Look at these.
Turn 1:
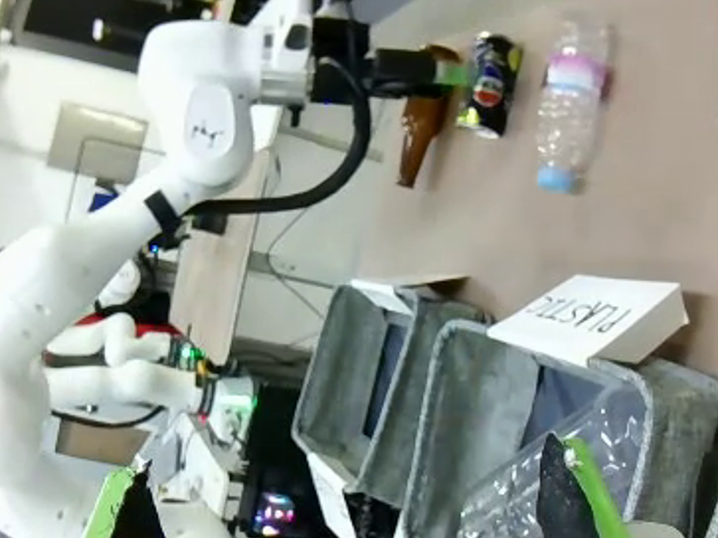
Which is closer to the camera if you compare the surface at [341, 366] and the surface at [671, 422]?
Of the surface at [671, 422] and the surface at [341, 366], the one nearer the lens is the surface at [671, 422].

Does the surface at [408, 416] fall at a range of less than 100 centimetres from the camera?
yes

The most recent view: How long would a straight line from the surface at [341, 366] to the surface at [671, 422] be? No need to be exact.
The 3D distance between the surface at [341, 366] and the surface at [671, 422] comes to 63 centimetres.

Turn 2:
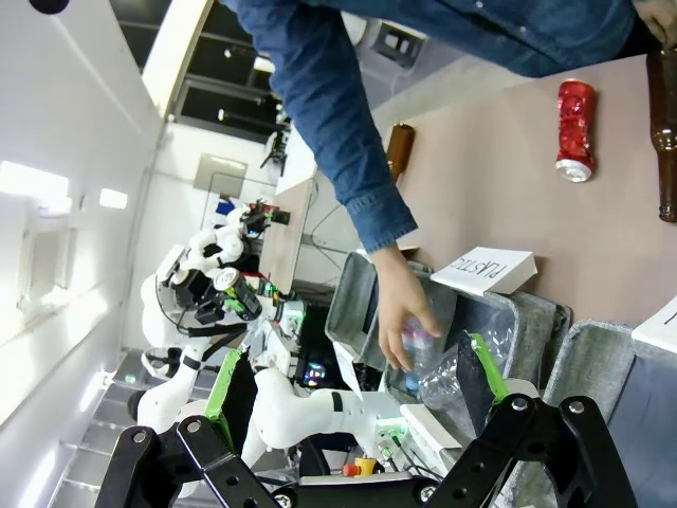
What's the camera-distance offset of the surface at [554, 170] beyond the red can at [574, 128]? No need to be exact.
With the red can at [574, 128] set to zero depth, the surface at [554, 170] sits at 8 centimetres.

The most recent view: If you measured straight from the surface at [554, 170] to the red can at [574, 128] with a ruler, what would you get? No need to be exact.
The straight-line distance between the surface at [554, 170] and the red can at [574, 128] is 9 centimetres.

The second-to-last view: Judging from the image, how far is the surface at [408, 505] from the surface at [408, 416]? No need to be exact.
The Euclidean distance from the surface at [408, 505] to the surface at [408, 416] measures 9 centimetres.

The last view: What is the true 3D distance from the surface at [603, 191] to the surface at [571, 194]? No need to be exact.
The distance of the surface at [603, 191] from the surface at [571, 194] is about 6 centimetres.

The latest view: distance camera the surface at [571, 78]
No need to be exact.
Seen from the camera, the surface at [571, 78] lies at a depth of 42 centimetres.

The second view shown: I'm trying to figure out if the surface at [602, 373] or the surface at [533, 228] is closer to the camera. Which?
Of the surface at [602, 373] and the surface at [533, 228], the camera is closer to the surface at [602, 373].

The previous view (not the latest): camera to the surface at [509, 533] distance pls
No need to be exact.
Seen from the camera, the surface at [509, 533] lies at a depth of 60 centimetres.

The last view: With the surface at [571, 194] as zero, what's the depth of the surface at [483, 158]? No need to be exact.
Subtracting the depth of the surface at [571, 194] from that of the surface at [483, 158] gives 20 centimetres.

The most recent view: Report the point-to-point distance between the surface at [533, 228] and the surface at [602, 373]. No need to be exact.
The estimated distance from the surface at [602, 373] to the surface at [533, 228] is 24 centimetres.

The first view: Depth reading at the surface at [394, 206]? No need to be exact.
The surface at [394, 206] appears at a camera distance of 107 centimetres.

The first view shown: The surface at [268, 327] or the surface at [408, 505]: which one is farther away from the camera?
Ranking the surface at [268, 327] and the surface at [408, 505] by depth, the farther comes out as the surface at [268, 327].

